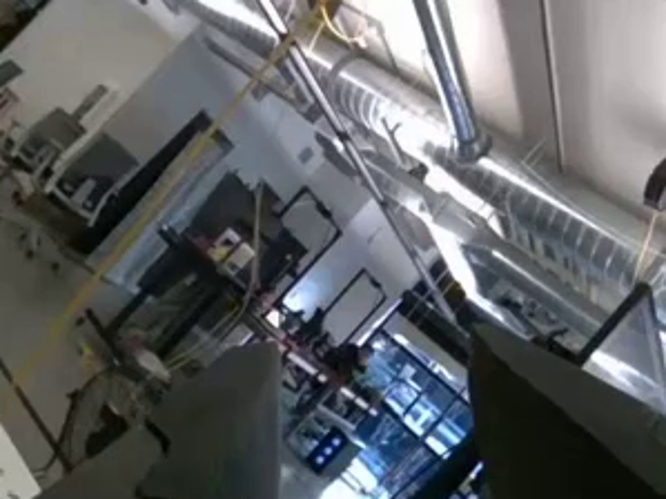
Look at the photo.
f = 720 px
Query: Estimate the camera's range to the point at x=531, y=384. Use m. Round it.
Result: Looks like 0.08 m.
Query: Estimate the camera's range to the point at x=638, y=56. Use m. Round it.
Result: Looks like 3.18 m.
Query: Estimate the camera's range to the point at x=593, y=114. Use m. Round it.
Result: Looks like 3.72 m.
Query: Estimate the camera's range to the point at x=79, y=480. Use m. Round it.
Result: Looks like 0.06 m.
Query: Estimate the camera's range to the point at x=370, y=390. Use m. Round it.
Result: Looks like 4.85 m.
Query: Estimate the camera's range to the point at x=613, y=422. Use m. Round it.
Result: Looks like 0.07 m.
